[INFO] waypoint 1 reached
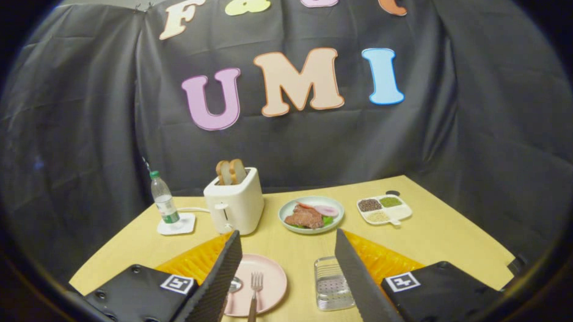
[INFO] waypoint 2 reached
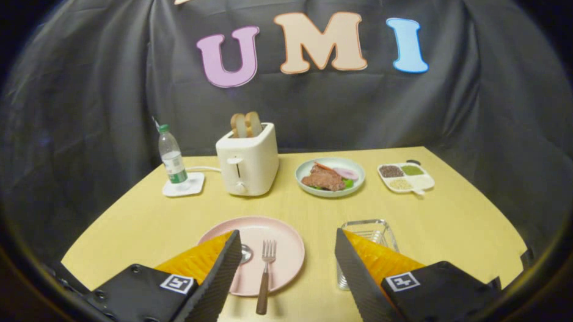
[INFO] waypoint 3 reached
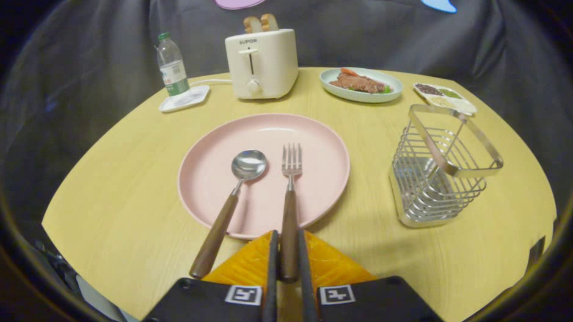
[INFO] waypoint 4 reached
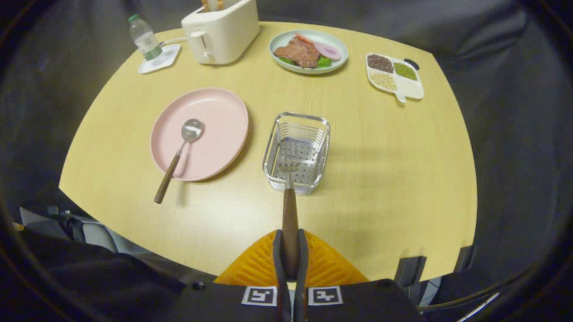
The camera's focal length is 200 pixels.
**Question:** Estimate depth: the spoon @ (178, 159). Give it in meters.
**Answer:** Around 0.322 m

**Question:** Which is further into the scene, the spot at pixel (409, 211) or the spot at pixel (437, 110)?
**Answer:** The spot at pixel (437, 110)

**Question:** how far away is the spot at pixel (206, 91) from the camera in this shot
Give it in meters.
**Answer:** Around 0.376 m

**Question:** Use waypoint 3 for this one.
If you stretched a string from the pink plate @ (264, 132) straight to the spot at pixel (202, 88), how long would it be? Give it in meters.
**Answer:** Around 0.350 m

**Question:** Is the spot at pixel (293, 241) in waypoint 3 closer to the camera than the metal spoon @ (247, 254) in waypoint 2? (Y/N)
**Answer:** Y

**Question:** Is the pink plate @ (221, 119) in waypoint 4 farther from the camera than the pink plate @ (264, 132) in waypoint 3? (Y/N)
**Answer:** Y

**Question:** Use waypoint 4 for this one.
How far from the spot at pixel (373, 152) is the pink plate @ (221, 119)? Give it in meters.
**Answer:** Around 0.304 m

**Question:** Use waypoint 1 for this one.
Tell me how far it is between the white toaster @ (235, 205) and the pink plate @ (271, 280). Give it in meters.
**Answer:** Around 0.235 m

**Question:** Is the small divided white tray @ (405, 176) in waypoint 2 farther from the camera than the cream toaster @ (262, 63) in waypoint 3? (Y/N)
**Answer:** Y

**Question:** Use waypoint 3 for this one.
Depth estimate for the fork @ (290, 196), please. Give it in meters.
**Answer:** Around 0.188 m

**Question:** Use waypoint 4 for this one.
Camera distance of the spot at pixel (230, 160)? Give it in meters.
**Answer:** Around 0.324 m

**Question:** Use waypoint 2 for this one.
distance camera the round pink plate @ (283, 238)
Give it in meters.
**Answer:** Around 0.362 m

